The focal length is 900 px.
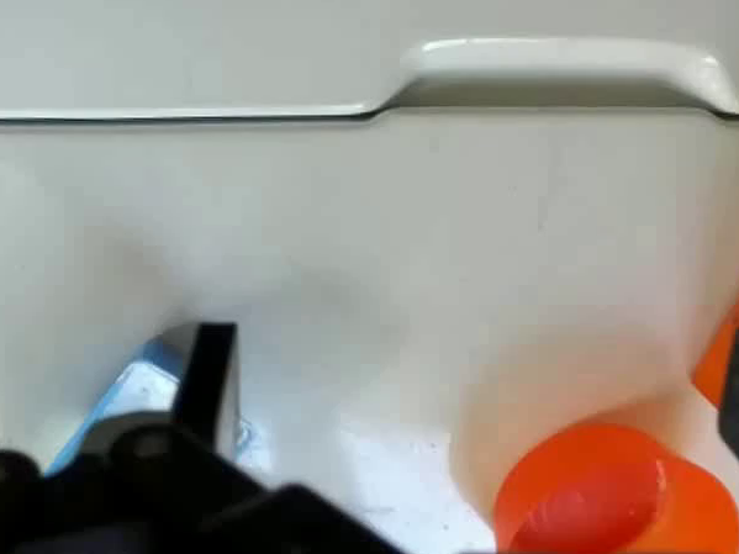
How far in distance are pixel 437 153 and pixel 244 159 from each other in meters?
0.08

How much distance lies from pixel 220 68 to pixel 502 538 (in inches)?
10.47

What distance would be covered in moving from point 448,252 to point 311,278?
6.3 centimetres

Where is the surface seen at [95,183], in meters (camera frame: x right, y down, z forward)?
(-0.115, -0.039, 0.371)

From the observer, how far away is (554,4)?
37.0 cm

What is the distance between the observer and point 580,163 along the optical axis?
1.321 feet

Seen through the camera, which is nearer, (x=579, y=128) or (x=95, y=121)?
(x=95, y=121)

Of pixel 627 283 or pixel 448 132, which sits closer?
pixel 448 132

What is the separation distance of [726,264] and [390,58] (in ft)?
0.63

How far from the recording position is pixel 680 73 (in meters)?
0.39

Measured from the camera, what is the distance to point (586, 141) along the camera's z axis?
0.40 metres

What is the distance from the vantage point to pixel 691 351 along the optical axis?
45.5 cm

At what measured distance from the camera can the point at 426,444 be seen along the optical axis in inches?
17.81

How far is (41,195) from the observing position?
369 mm

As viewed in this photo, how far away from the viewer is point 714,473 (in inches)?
19.15

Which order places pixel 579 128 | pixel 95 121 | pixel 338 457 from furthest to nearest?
pixel 338 457
pixel 579 128
pixel 95 121

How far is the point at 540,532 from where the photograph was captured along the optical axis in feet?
1.46

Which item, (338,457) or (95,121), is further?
(338,457)

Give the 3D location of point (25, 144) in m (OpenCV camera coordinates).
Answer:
(-0.140, -0.054, 0.359)

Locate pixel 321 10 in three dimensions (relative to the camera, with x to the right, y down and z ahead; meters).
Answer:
(-0.019, -0.105, 0.354)

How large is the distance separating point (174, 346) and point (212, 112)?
0.11 metres

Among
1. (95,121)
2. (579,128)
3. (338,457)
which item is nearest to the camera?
(95,121)

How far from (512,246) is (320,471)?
146 millimetres
